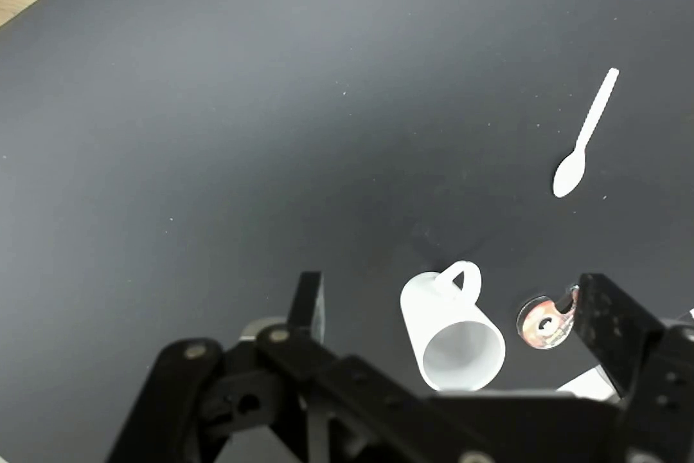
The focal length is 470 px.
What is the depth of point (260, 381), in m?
0.112
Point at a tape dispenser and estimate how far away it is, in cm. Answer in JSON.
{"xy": [532, 328], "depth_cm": 58.8}
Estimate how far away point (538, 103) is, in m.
0.511
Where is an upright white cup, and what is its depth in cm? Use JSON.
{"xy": [428, 315], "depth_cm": 46.5}
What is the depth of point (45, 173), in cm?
47.2
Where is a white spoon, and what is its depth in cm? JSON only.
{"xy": [581, 141], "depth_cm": 53.1}
